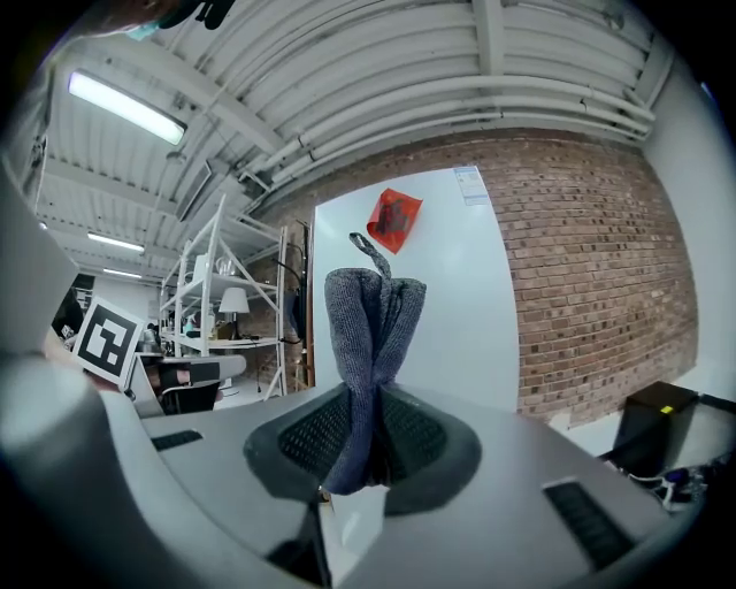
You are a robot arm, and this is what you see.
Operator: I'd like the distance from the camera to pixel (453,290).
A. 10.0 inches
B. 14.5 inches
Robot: B.
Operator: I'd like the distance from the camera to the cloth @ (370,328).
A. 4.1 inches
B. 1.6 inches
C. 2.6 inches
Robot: A.
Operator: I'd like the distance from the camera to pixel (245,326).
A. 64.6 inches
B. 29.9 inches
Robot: A.
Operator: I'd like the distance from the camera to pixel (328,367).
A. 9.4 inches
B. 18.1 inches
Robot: B.
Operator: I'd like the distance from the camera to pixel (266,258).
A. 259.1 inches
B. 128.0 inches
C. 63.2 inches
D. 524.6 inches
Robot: C.
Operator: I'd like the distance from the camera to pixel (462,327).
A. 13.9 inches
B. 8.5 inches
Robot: A.
